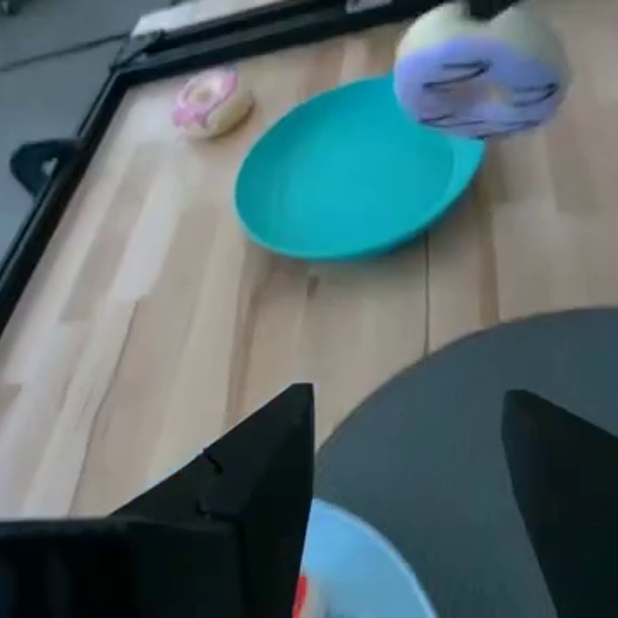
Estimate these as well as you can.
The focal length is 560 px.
1. Give the end-effector-frame move to the light blue plate at pixel <354, 174>, all three parts.
A) 0.020 m to the left, 0.009 m up, 0.358 m forward
B) 0.020 m to the right, 0.009 m up, 0.358 m forward
A
2. I need to point straight at the donut at pixel <481, 69>. How much left/right, how much up/down?
A) 0.039 m to the left, 0.073 m up
B) 0.039 m to the left, 0.073 m down
C) 0.039 m to the right, 0.073 m up
D) 0.039 m to the right, 0.073 m down
C
3. How deep is the donut at pixel <481, 69> relative to the fingertips, in the gripper's pointing direction?
A) 0.085 m
B) 0.163 m
B
